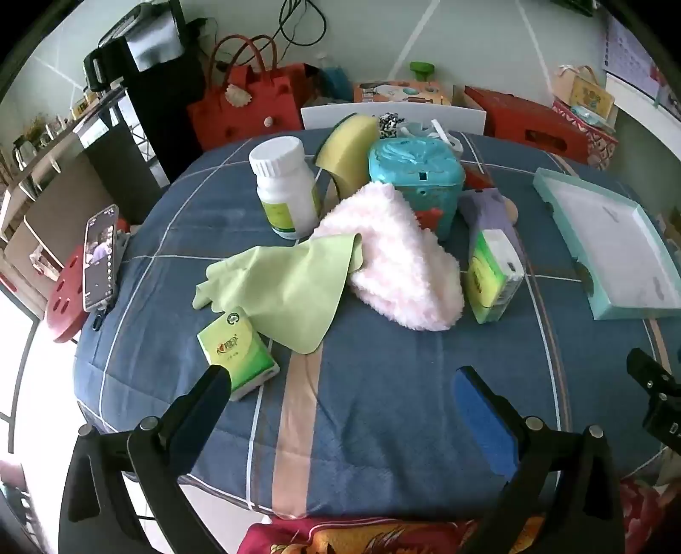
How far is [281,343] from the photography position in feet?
0.678

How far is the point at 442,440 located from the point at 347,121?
27.8cm

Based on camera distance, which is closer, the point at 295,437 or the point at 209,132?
the point at 295,437

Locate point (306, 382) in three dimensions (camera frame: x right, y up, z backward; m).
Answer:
(-0.024, -0.067, -0.187)

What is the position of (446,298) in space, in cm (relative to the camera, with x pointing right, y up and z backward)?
(7.6, -0.4, -17.5)

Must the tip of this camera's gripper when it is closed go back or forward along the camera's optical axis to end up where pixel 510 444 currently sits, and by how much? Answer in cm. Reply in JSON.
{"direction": "back", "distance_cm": 7.6}

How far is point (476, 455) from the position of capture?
136 millimetres

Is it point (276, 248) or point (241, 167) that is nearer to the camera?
point (276, 248)

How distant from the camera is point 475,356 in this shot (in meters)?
0.178

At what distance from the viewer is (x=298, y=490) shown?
140 mm

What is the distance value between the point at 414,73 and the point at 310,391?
86.9 centimetres

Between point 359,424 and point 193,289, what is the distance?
212 millimetres

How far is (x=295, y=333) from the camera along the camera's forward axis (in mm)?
210

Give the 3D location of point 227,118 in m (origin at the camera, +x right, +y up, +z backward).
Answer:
(-0.275, 0.428, -0.496)

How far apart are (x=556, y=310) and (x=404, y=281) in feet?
0.534

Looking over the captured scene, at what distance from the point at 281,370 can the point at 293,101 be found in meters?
0.544

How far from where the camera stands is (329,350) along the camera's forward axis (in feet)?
0.654

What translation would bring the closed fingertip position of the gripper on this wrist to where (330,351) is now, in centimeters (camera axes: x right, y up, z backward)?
(-0.7, -1.0, -6.8)

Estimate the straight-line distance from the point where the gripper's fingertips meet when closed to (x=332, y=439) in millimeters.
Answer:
72

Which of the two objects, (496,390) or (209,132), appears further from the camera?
(209,132)

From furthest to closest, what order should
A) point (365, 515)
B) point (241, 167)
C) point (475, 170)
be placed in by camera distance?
1. point (241, 167)
2. point (475, 170)
3. point (365, 515)

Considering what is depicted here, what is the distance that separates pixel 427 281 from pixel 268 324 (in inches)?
5.28

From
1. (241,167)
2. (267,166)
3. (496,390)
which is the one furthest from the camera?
(241,167)

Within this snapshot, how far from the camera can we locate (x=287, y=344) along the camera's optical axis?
20.6cm

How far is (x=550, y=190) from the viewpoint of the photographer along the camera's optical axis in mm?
238

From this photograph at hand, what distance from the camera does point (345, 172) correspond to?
8.93 inches

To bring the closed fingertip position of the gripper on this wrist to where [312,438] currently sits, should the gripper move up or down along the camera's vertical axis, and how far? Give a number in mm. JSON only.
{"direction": "down", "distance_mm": 66}
